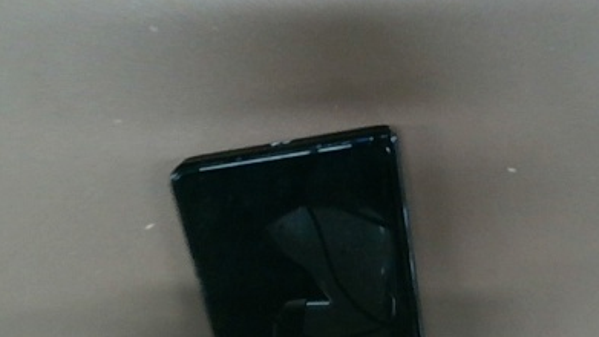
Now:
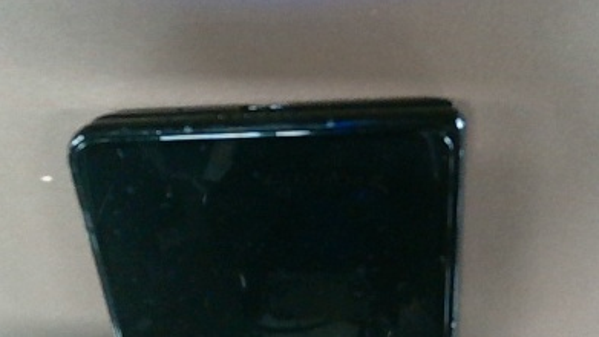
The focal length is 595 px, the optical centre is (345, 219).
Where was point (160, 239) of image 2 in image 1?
[224, 253]
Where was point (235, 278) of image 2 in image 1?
[271, 272]
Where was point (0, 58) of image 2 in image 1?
[122, 158]
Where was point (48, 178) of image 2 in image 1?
[149, 227]
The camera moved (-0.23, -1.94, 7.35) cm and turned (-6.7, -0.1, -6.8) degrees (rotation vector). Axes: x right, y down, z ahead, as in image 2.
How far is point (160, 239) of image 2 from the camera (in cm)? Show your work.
Match in image 1: (224, 253)
Lens distortion: small
Corrected for the turn = (224, 253) rotated by (6.7, 0.1, 6.8) degrees = (226, 169)
Disparity in y = 169 - 239 = -70 px
Pixels from centre = 169 - 219 = -50 px
Depth = (focal length * move down - pixels from centre * move ahead) / disparity = (595 * (-1.94) - (-50) * 7.35) / (-70) = (-1154.3 - (-367.5)) / (-70) = -786.8 / (-70) = 11.2 cm
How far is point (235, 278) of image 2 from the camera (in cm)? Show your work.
Match in image 1: (271, 272)
Lens distortion: small
Corrected for the turn = (271, 272) rotated by (6.7, 0.1, 6.8) degrees = (271, 193)
Disparity in y = 193 - 278 = -85 px
Pixels from centre = 193 - 219 = -26 px
Depth = (focal length * move down - pixels from centre * move ahead) / disparity = (595 * (-1.94) - (-26) * 7.35) / (-85) = (-1154.3 - (-191.1)) / (-85) = -963.2 / (-85) = 11.3 cm
